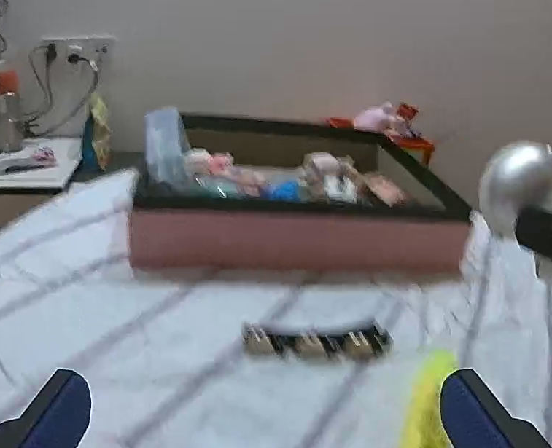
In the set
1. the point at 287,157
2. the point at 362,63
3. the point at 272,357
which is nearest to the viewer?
the point at 272,357

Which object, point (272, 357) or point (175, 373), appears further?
point (272, 357)

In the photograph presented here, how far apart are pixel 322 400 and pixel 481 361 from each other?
121mm

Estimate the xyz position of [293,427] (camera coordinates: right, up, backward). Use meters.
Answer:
(0.009, -0.102, -0.209)

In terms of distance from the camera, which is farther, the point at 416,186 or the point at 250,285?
the point at 416,186

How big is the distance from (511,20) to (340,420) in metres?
1.794

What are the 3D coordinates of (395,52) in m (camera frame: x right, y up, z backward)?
(0.424, 0.608, -1.474)

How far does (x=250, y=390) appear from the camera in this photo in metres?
0.229

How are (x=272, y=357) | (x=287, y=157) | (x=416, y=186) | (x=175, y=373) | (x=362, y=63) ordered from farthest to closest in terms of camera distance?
(x=362, y=63), (x=287, y=157), (x=416, y=186), (x=272, y=357), (x=175, y=373)

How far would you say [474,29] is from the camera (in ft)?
4.828

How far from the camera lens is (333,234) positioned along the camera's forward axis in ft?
1.124

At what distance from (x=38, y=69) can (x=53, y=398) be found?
1.478 meters

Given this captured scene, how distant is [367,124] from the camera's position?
1410 millimetres

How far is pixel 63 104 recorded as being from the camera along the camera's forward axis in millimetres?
1327

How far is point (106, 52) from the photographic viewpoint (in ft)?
4.264

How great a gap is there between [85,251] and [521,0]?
182.9 centimetres

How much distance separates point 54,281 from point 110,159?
117.3cm

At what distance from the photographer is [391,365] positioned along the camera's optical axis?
0.860 feet

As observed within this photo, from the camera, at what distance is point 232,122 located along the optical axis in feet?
1.717

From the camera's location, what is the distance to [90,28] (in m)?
1.253

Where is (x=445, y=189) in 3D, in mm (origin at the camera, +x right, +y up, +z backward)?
(161, 34, -408)

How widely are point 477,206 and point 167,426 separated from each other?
1.886 meters

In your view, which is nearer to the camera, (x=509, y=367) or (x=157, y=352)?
(x=157, y=352)
